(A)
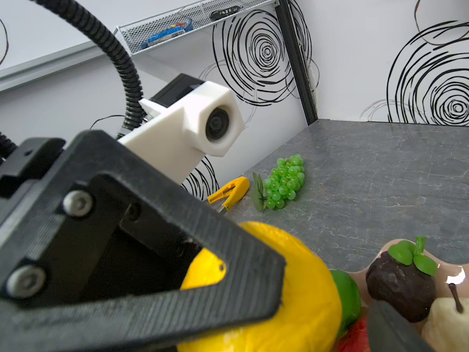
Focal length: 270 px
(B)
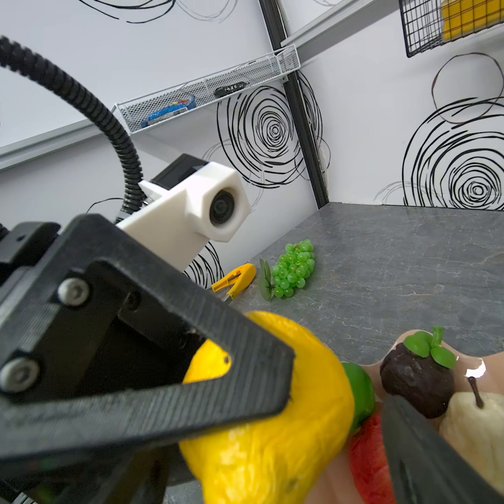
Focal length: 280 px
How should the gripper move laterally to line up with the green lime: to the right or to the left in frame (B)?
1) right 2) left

1)

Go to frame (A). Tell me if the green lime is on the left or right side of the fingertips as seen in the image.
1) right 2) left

1)

